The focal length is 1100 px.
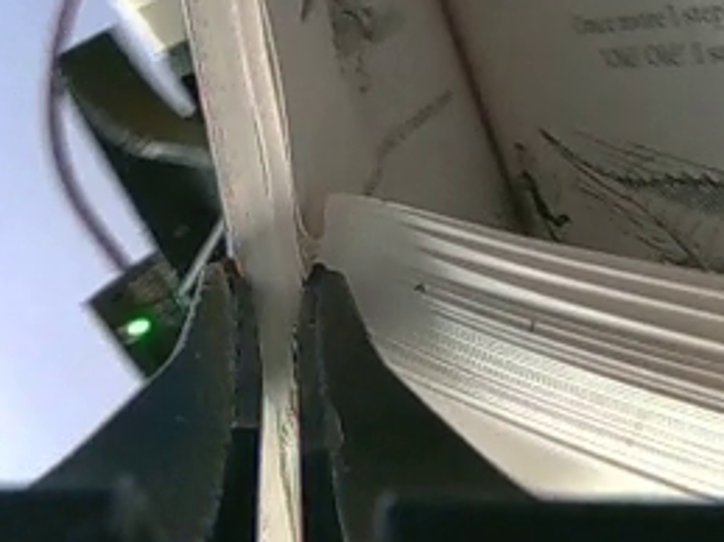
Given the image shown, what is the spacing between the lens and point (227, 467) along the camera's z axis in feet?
0.261

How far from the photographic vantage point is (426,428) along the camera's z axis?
0.292 feet

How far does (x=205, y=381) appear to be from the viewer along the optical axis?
0.319 ft

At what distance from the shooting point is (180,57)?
32.9 centimetres

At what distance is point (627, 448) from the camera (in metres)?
0.148

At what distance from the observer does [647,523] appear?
0.114 ft

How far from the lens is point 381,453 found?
0.083 meters
